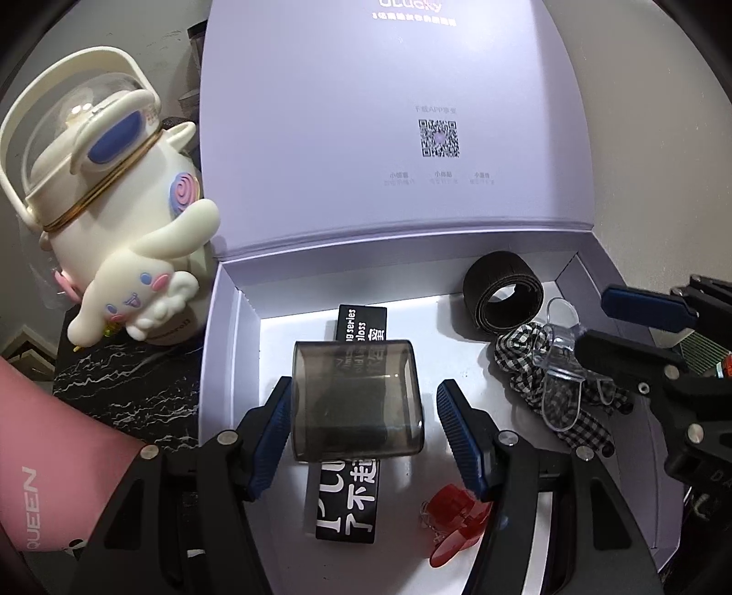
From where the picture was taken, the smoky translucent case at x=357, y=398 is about 0.094 m away.
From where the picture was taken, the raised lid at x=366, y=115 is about 0.103 m away.
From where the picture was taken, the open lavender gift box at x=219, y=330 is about 0.111 m away.
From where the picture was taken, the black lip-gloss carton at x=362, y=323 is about 0.143 m away.
